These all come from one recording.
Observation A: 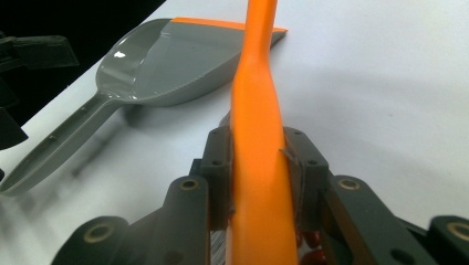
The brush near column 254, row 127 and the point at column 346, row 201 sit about 4 cm from each other.
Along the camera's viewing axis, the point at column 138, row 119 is 23 cm out.
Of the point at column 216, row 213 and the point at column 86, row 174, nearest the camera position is the point at column 216, row 213.
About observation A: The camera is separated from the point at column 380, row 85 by 16 cm.
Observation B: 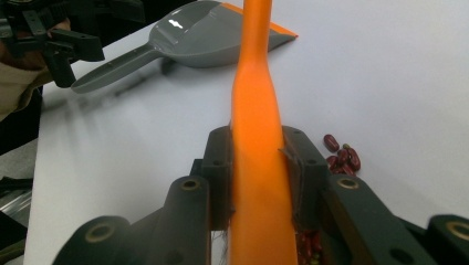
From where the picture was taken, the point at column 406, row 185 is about 15 cm away.
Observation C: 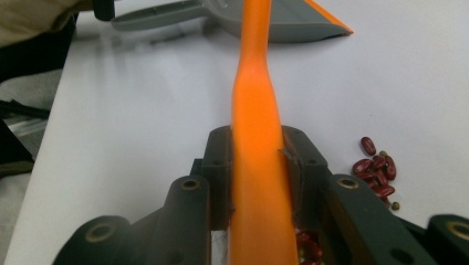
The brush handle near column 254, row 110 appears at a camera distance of 9 cm.
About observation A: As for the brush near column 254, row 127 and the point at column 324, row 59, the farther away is the point at column 324, row 59.
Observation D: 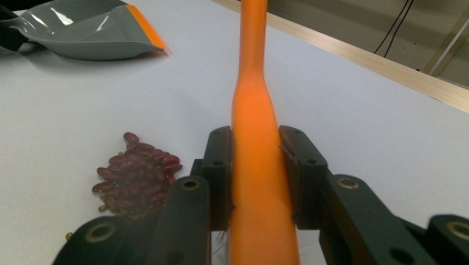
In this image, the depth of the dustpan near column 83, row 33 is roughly 34 cm.
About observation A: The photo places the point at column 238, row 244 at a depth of 7 cm.
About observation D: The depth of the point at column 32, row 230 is 15 cm.
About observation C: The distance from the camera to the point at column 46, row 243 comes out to 15 cm.
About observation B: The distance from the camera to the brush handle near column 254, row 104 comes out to 9 cm.
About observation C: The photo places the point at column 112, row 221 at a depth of 6 cm.
